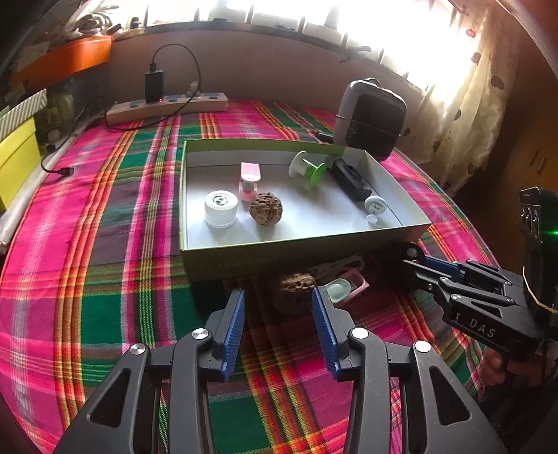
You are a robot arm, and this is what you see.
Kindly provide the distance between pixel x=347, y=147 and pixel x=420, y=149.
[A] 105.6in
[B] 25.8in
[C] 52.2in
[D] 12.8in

[B] 25.8in

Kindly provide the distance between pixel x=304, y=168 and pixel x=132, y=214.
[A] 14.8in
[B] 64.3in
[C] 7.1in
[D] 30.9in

[C] 7.1in

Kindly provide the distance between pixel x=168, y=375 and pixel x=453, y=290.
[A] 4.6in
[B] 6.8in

[B] 6.8in

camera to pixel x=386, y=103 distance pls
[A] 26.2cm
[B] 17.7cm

[A] 26.2cm

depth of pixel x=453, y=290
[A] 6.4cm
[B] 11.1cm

[B] 11.1cm

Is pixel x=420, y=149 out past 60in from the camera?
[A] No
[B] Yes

[A] No

